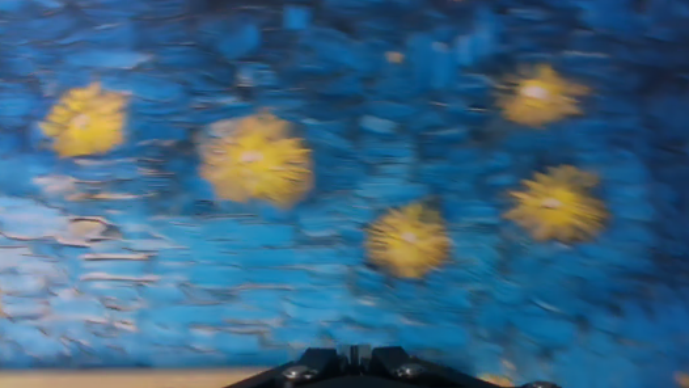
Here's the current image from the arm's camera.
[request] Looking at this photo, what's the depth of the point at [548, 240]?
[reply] Looks like 14.4 in.
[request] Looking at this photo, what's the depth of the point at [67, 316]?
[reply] Looks like 14.4 in.
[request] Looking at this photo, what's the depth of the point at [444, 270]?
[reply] Looks like 14.4 in.
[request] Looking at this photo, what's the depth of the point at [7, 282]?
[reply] Looks like 14.4 in.
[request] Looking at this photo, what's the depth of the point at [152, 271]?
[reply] Looks like 14.4 in.
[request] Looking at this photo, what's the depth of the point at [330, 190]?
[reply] Looks like 14.3 in.
